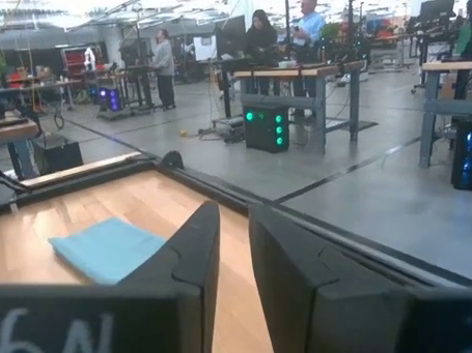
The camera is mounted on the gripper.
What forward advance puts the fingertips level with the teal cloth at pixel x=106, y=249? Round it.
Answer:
12 inches along the approach axis.
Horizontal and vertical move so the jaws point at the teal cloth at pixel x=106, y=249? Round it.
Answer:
Approximately 6 inches to the left and 9 inches down.
